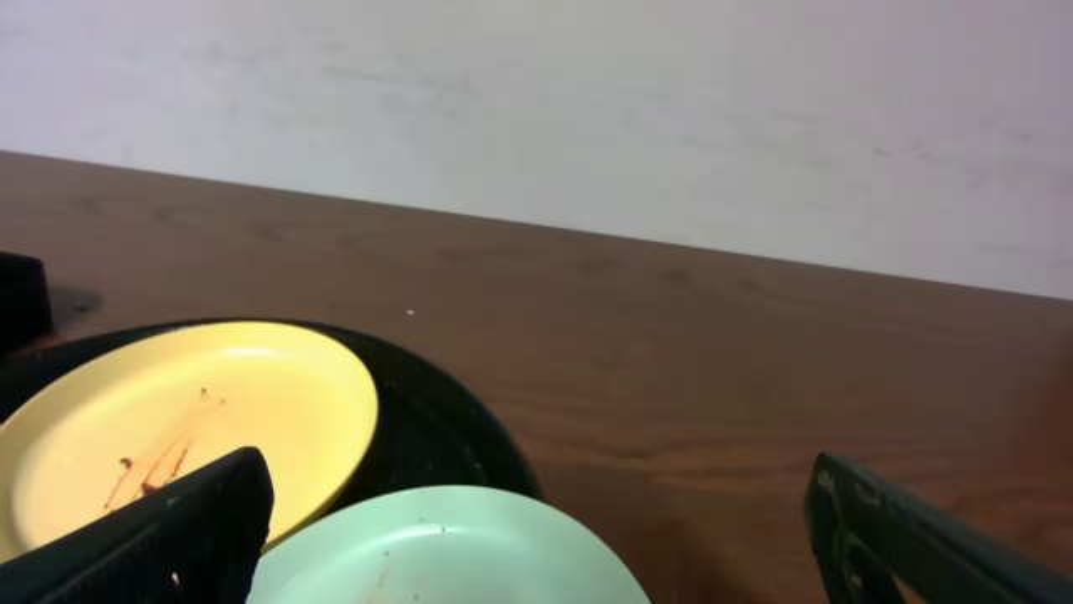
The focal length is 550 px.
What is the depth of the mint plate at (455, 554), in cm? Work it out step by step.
Real size ≈ 14.1 cm
Edge pixels: (280, 544), (604, 544)
Size in pixels = 604 − 280 = 324 px
Depth = focal length × real size / size in pixels = 550 × 14.1 / 324 = 23.9 cm
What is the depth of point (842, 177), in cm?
56.6
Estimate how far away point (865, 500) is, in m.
0.078
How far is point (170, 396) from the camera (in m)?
0.322
